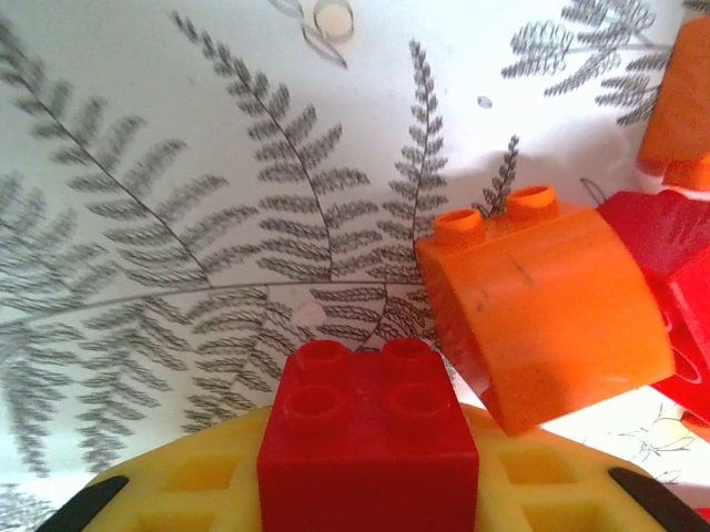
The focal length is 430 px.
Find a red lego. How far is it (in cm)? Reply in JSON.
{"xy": [366, 433], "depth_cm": 6.4}
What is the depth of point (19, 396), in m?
0.088
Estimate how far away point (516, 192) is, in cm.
9.1
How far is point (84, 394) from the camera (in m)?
0.090
